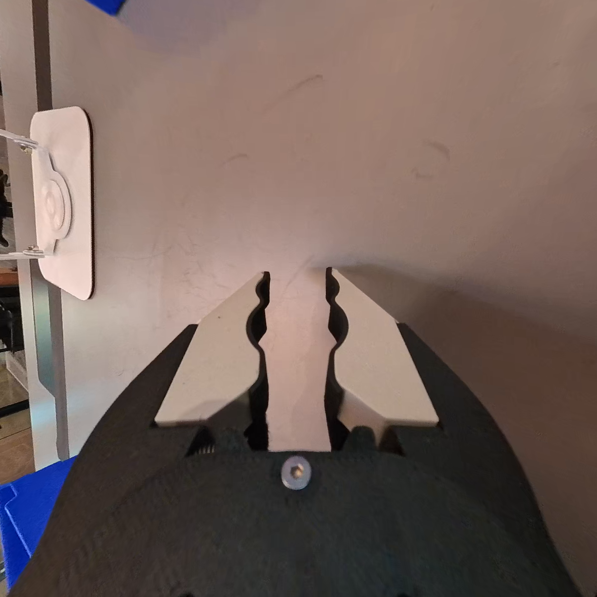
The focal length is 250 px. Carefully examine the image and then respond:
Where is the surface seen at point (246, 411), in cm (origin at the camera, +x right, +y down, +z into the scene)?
(-1.4, 3.1, 6.9)

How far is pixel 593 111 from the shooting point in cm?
9.9

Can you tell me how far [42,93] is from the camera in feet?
1.066

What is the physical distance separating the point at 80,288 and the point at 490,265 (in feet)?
1.430

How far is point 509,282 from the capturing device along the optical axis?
0.118m

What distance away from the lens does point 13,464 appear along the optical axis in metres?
2.310

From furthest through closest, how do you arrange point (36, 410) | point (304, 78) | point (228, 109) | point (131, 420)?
1. point (36, 410)
2. point (228, 109)
3. point (304, 78)
4. point (131, 420)

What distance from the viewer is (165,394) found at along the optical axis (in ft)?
0.224

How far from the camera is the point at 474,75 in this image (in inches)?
4.53

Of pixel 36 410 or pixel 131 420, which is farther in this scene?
pixel 36 410

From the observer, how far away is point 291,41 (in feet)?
0.509

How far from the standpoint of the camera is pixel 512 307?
118 mm

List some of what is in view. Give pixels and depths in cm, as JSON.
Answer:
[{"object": "bare pale wall", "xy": [355, 129], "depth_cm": 14.3}, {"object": "white plate", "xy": [64, 200], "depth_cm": 31.2}]

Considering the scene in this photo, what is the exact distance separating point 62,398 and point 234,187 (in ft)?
1.613

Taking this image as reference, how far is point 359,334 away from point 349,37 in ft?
0.541

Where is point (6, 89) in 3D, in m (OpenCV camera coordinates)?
(-0.443, -0.318, 0.381)

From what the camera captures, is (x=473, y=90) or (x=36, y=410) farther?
(x=36, y=410)

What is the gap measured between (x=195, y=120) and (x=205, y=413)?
0.752 feet
